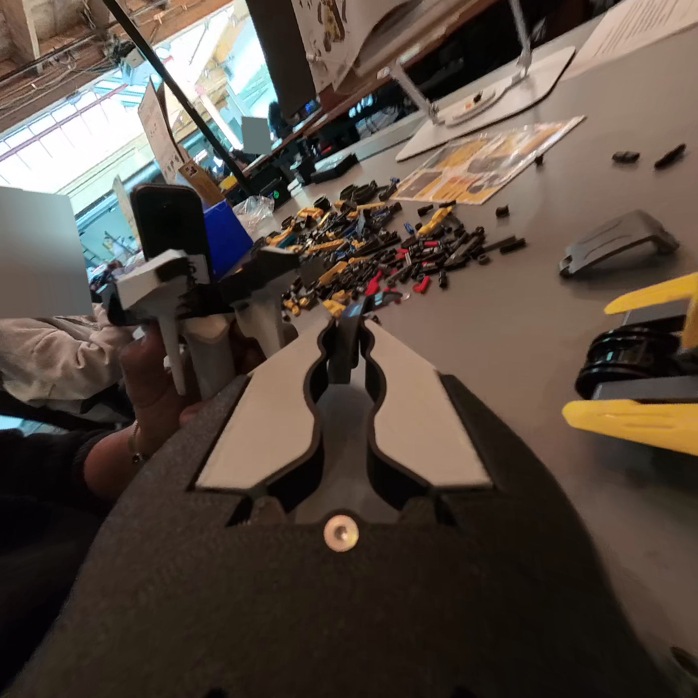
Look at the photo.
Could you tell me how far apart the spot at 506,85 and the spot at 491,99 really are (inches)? Approximately 2.0 inches
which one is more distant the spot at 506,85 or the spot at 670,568 The spot at 506,85
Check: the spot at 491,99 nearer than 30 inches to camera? Yes
